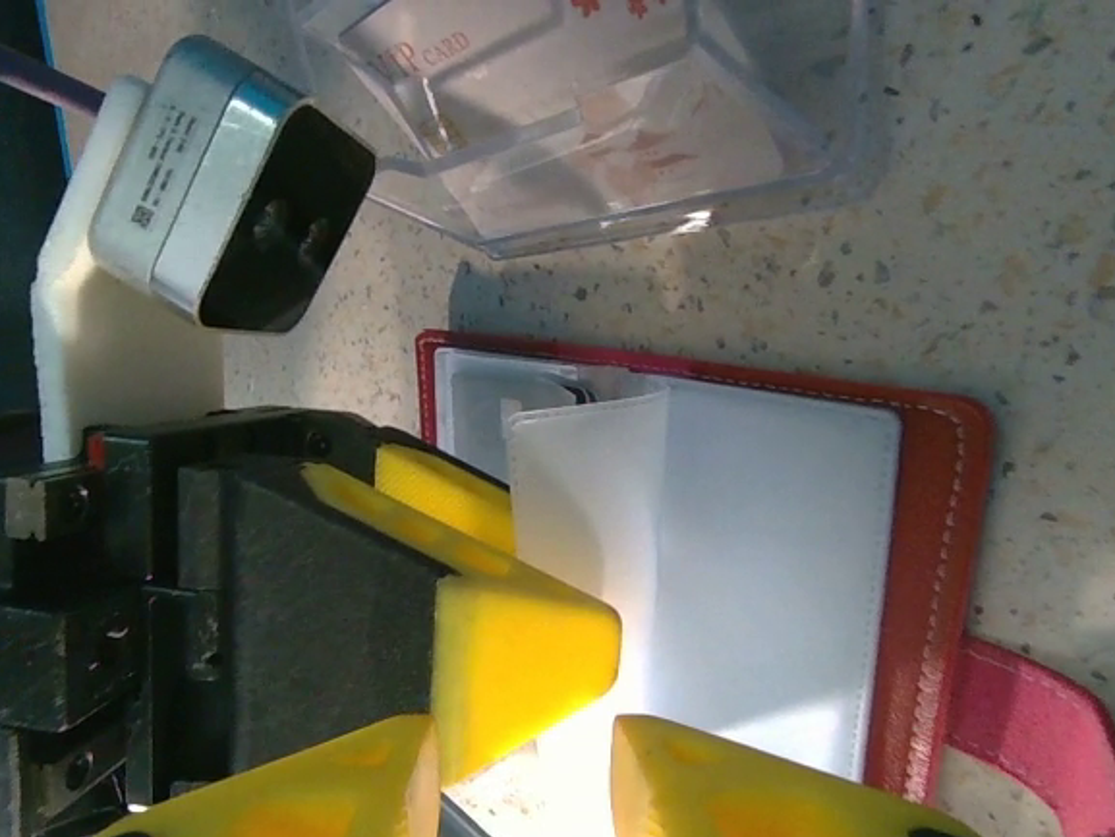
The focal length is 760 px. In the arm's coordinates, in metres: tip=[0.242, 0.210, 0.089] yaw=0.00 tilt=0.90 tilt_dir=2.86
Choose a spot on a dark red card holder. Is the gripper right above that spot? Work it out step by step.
Dark red card holder: pixel (945, 582)
Going straight down, the gripper lands at: (825, 600)
Gap right in the picture ≈ 0.019 m
Gap up in the picture ≈ 0.008 m
Picture right, in the arm's axes = (cos(yaw), sin(yaw)) = (cos(0.00), sin(0.00)) = (1.000, 0.000)
Picture up, in the arm's axes = (-sin(yaw), cos(yaw)) = (0.000, 1.000)
Move = gap right · picture right + gap up · picture up = 0.019 · (1.000, 0.000) + 0.008 · (0.000, 1.000) = (0.019, 0.008) m
New position = tip + move = (0.242, 0.210) + (0.019, 0.008) = (0.261, 0.218) m
Length of the move = √(0.019² + 0.008²) = 0.021 m
Lined up (within 0.02 m)? 0.021 ≥ 0.02, so no
